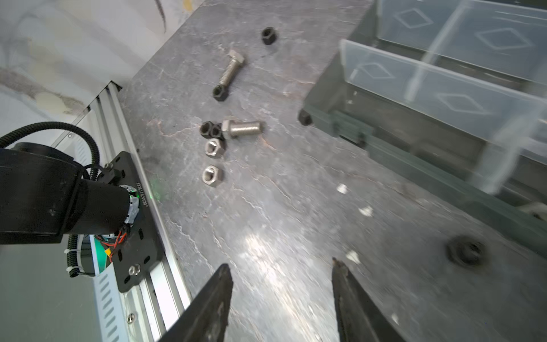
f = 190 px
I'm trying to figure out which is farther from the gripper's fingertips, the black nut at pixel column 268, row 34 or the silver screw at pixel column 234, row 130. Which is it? black nut
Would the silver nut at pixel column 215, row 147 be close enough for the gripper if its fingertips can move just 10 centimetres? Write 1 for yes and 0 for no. 0
